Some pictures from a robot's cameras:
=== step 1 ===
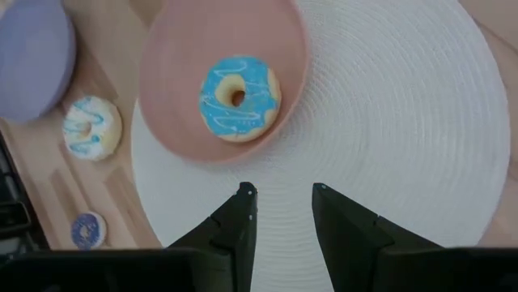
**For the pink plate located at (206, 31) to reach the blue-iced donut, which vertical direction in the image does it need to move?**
down

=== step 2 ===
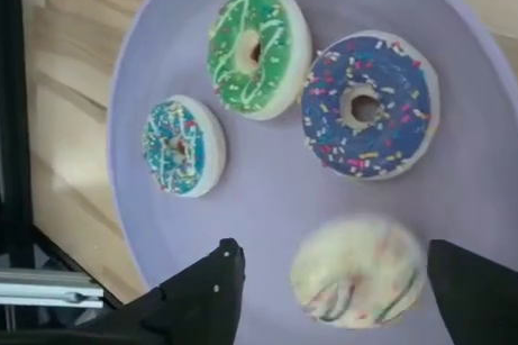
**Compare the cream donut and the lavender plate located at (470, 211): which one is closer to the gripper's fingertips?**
cream donut

